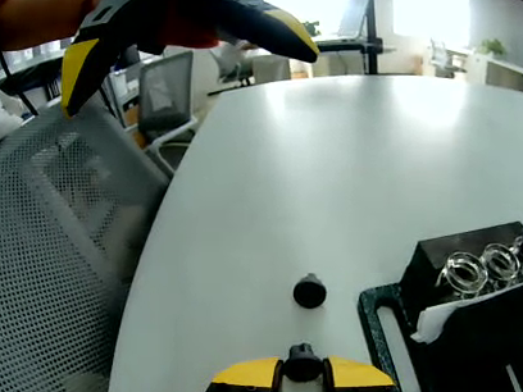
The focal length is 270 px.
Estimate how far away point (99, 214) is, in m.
0.21
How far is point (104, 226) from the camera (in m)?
0.21
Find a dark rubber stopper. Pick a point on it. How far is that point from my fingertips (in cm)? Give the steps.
Where the fingertips would meet: at (304, 354), depth ≈ 12.5 cm
Dark rubber stopper: at (310, 291), depth ≈ 15.0 cm
Forward = object depth - fingertip depth = 15.0 - 12.5 = 2.5 cm
Right of the fingertips ≈ 0.4 cm
Down from the fingertips ≈ -2.7 cm
Distance = √(forward² + right² + down²) = √(2.5² + 0.4² + (-2.7)²) = 3.7 cm
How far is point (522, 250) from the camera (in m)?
0.10
